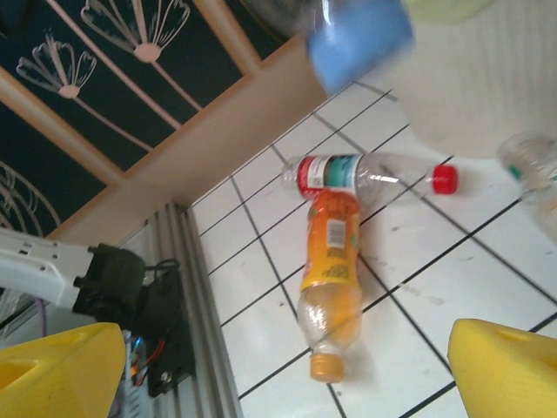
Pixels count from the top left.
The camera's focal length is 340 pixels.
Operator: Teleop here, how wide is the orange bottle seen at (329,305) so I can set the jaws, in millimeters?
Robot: 56
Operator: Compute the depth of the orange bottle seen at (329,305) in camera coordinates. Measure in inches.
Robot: 12.7
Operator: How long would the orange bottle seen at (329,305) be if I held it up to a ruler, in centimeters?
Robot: 20.1
